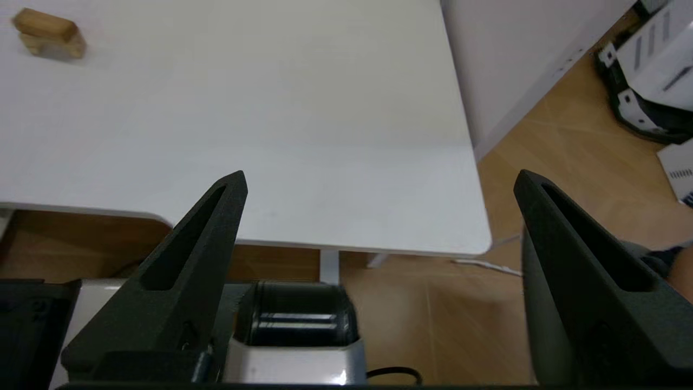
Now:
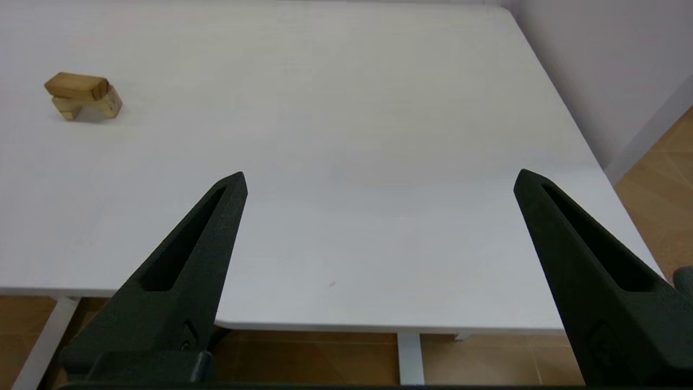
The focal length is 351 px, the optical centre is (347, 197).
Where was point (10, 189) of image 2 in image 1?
out of view
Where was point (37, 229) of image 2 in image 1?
[28, 155]
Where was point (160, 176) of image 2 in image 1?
[132, 119]
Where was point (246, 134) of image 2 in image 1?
[205, 89]
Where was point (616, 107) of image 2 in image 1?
[487, 103]
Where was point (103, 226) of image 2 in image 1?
[87, 158]
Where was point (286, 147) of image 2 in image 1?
[239, 104]
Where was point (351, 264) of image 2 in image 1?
[284, 200]
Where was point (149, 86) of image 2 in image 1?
[112, 30]
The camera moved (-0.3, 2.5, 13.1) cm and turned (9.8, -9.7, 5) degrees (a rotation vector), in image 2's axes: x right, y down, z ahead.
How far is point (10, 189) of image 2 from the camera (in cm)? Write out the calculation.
In image 1: out of view, so can't triangulate
Depth by eye ≈ 35.6 cm
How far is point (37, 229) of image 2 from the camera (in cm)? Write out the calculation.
In image 1: (28, 155)
Lens distortion: small
With the camera's turn undone = (28, 155) rotated by (-9.8, 9.7, -5) degrees = (123, 239)
Shift in x = 123 - 37 = 86 px
Pixels from centre = 123 - 347 = -224 px
Depth = (focal length · move right - pixels from centre · move ahead) / shift = (351 · (-0.3) - (-224) · 13.1) / 86 = (-105.3 - (-2934.4)) / 86 = 2829.1 / 86 = 32.9 cm
